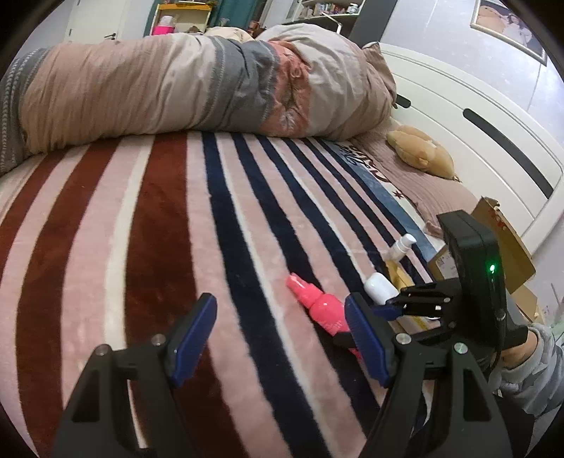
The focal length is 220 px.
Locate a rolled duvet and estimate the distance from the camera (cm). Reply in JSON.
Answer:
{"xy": [176, 92], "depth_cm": 30.1}

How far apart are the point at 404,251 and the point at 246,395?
279 millimetres

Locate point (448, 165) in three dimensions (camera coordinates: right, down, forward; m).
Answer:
(0.565, -0.245, 0.534)

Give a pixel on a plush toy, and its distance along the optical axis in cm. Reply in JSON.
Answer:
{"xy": [420, 152], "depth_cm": 48.4}

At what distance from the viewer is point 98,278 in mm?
155

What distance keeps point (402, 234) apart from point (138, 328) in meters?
0.447

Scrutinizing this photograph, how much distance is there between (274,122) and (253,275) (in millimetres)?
410

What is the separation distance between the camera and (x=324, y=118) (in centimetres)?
50.2

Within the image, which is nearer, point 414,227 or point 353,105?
point 414,227

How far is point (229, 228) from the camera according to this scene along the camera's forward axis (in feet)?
0.860

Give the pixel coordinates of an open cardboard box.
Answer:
[504, 240]

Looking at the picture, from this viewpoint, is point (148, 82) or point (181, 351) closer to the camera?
point (181, 351)

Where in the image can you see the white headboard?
[476,141]

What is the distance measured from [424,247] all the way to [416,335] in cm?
31.8

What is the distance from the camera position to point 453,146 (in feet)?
2.130

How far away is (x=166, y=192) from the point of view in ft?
0.884

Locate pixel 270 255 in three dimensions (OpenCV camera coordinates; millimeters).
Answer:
(-12, 20, 252)

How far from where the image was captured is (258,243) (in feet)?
0.851

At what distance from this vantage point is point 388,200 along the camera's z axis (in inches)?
18.55

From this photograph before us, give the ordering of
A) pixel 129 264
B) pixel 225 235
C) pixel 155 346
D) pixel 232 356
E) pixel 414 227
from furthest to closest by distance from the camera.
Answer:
1. pixel 414 227
2. pixel 225 235
3. pixel 129 264
4. pixel 232 356
5. pixel 155 346

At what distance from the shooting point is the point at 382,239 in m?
0.351
